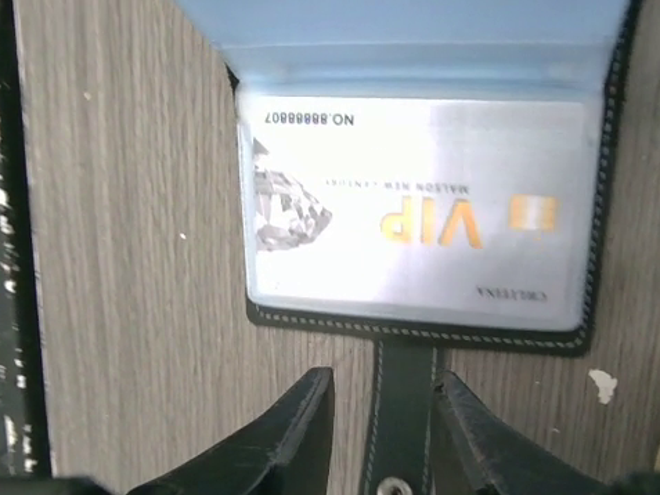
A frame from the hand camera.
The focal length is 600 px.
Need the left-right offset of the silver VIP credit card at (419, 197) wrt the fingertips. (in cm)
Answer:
Something like 1.1 centimeters right.
